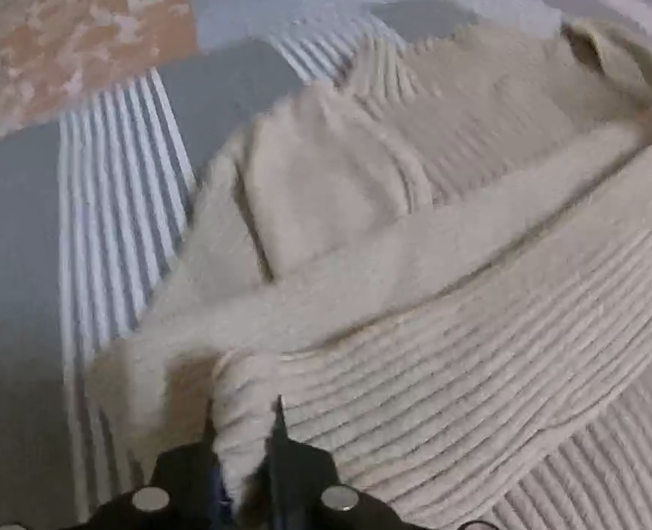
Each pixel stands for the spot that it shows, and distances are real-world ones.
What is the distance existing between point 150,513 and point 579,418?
0.449ft

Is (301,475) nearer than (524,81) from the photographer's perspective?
Yes

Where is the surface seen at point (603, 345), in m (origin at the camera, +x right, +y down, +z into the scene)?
(0.106, 0.028, 0.148)

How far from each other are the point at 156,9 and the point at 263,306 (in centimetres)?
98.7

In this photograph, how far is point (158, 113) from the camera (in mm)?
290

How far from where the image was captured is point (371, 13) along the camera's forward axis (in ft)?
1.15

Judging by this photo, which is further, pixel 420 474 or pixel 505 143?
pixel 505 143

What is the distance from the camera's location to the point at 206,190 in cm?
21.9

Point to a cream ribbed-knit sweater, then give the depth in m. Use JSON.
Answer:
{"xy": [502, 278], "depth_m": 0.161}

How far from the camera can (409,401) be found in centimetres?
12.8

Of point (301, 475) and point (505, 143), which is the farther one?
point (505, 143)

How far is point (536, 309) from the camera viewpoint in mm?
151

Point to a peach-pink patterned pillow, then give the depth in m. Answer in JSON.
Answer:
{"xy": [90, 24], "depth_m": 0.872}

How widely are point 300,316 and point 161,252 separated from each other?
91 millimetres

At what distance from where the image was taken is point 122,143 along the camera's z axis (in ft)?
0.90

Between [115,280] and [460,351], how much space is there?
16.0cm

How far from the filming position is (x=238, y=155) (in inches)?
8.89

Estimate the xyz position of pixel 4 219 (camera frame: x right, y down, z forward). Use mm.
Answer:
(-208, -33, 247)

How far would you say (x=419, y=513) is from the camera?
0.11m
